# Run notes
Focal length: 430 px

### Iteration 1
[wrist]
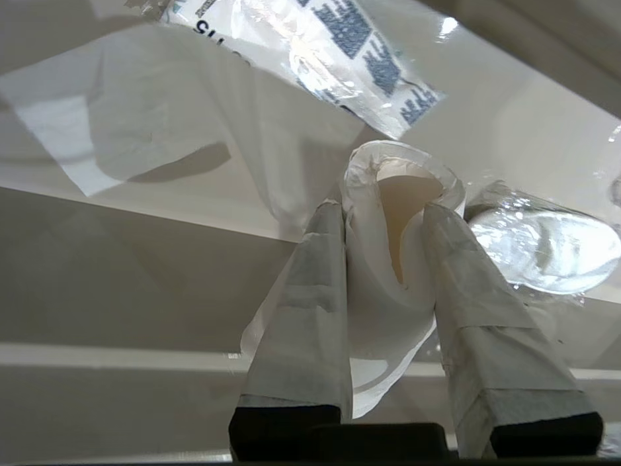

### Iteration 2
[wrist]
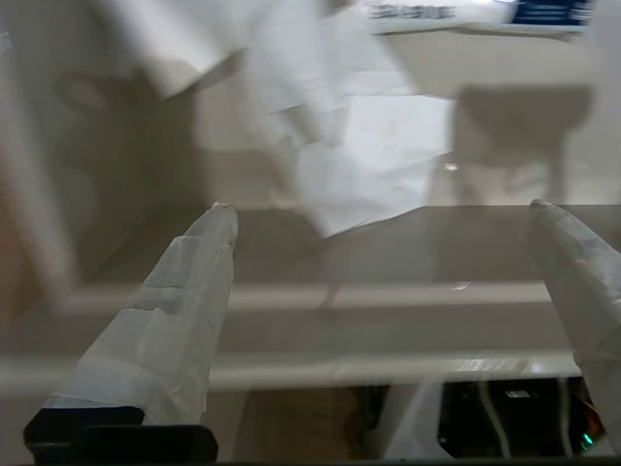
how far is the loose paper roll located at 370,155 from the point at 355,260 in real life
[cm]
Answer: 10.8 cm or so.
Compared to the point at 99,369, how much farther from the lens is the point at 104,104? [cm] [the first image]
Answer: Approximately 7.2 cm.
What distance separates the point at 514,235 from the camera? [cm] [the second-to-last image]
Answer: Around 45.6 cm.
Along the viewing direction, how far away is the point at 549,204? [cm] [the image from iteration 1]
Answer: Depth: 48.0 cm.
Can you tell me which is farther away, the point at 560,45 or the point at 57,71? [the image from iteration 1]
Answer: Probably the point at 560,45.
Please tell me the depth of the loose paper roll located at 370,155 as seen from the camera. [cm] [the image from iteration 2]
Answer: It's roughly 39.6 cm from the lens.
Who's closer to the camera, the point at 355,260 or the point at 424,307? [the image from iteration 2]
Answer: The point at 424,307.
